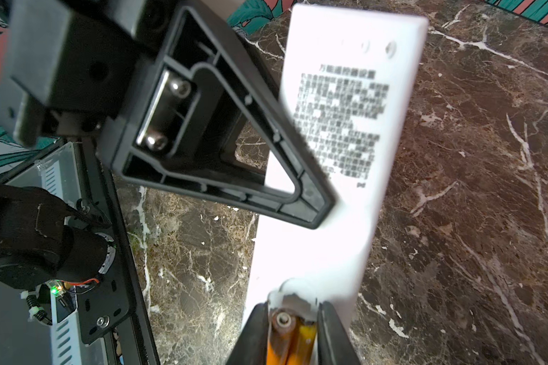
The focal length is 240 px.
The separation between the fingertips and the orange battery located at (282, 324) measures 5 millimetres.
